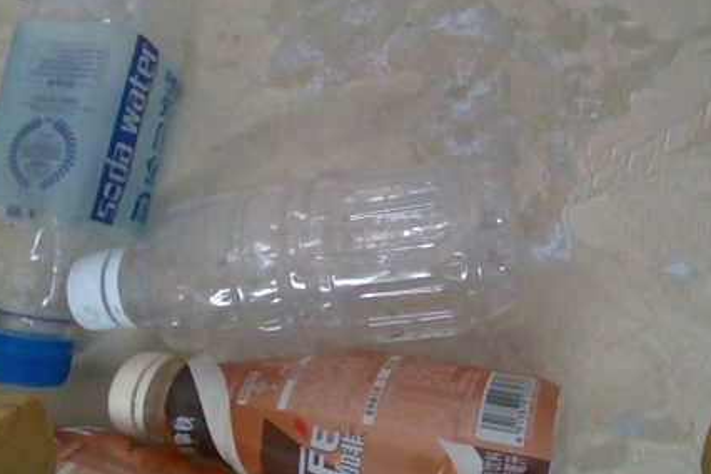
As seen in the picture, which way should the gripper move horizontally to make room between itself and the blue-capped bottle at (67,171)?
right
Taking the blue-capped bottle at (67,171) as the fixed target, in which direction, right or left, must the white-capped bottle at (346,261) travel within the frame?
left
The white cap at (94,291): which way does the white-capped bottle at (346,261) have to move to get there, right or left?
left
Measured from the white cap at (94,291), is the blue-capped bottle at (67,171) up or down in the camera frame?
up
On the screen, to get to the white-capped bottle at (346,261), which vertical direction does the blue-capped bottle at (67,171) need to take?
down
